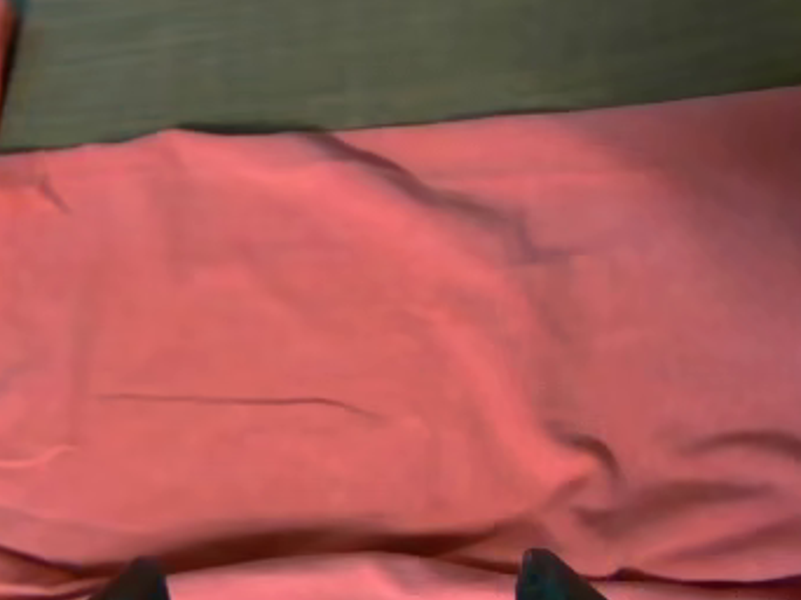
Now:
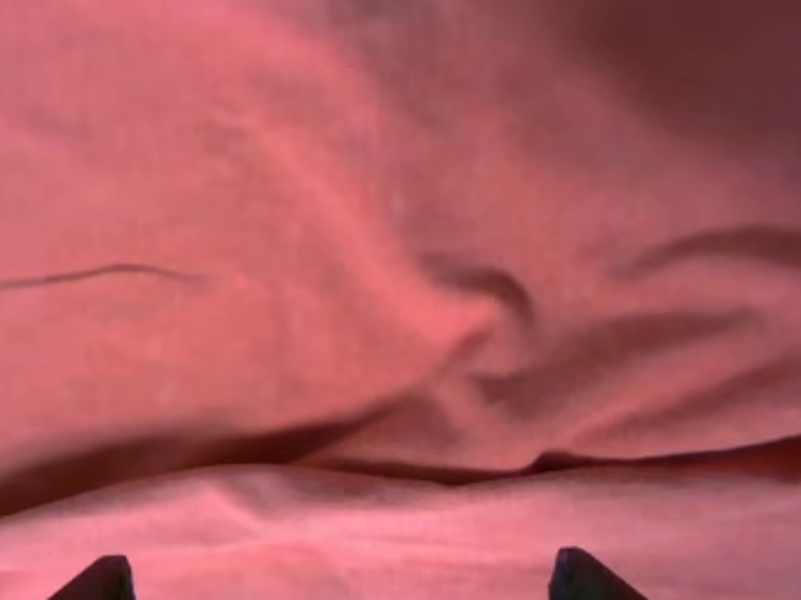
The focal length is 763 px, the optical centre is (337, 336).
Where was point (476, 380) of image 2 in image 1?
[576, 511]
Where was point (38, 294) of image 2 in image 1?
[253, 409]
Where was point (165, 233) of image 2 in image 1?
[360, 380]
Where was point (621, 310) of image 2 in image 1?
[682, 477]
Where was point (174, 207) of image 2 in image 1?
[370, 364]
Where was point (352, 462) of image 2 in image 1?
[477, 561]
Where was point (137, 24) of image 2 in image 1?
[367, 243]
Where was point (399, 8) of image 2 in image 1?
[548, 262]
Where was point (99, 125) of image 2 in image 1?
[326, 302]
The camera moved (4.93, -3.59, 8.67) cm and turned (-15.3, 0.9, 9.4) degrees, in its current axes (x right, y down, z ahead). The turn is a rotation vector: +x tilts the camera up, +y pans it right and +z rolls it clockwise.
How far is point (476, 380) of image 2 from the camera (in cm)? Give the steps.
In image 1: (576, 511)
Lens distortion: small
With the camera's turn undone = (576, 511) rotated by (15.3, -0.9, -9.4) degrees = (567, 266)
Parallax in y = 266 - 380 = -114 px
Pixels from centre = 266 - 336 = -70 px
Depth = (focal length · move down - pixels from centre · move ahead) / parallax = (763 · (-3.59) - (-70) · 8.67) / (-114) = (-2739.17 - (-606.9)) / (-114) = -2132.27 / (-114) = 18.7 cm
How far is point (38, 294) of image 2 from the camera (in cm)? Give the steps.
In image 1: (253, 409)
Lens distortion: small
With the camera's turn undone = (253, 409) rotated by (15.3, -0.9, -9.4) degrees = (236, 219)
Parallax in x = 236 - 38 = 198 px
Pixels from centre = 236 - 337 = -101 px
Depth = (focal length · move right - pixels from centre · move ahead) / parallax = (763 · 4.93 - (-101) · 8.67) / 198 = (3761.59 - (-875.67)) / 198 = 4637.26 / 198 = 23.4 cm
